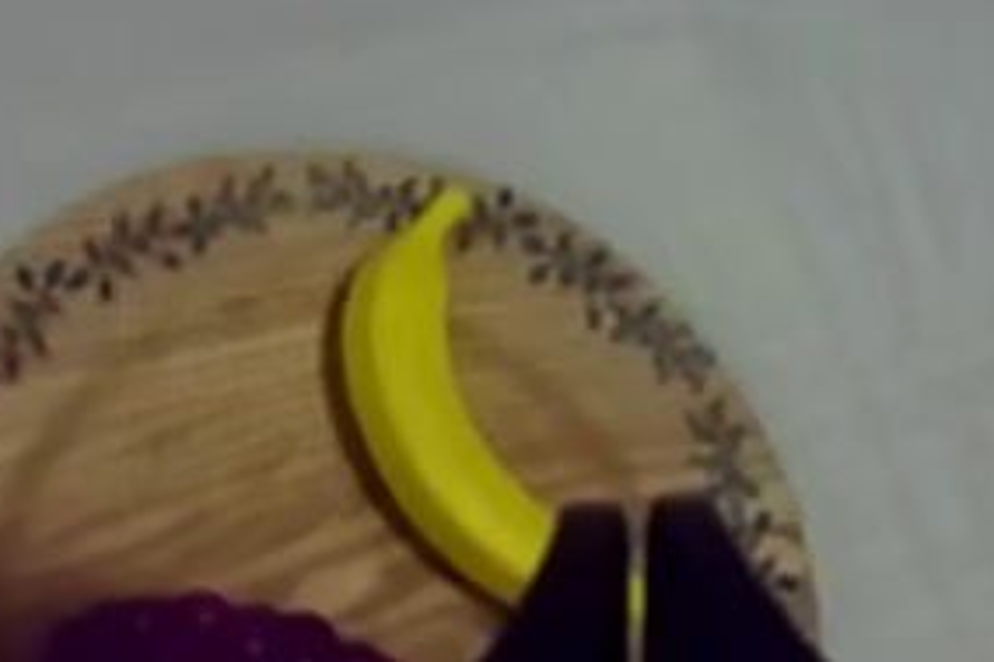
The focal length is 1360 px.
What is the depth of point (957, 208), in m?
0.558
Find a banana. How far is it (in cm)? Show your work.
Pixel: (421, 418)
Opposite edges: (391, 238), (488, 600)
Size in pixels = √((488 − 391)² + (600 − 238)²) = 375 px
True size ≈ 12.1 cm
Depth = focal length × true size / size in pixels = 1360 × 12.1 / 375 = 43.9 cm
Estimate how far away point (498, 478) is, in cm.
42.3
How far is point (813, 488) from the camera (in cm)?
49.5
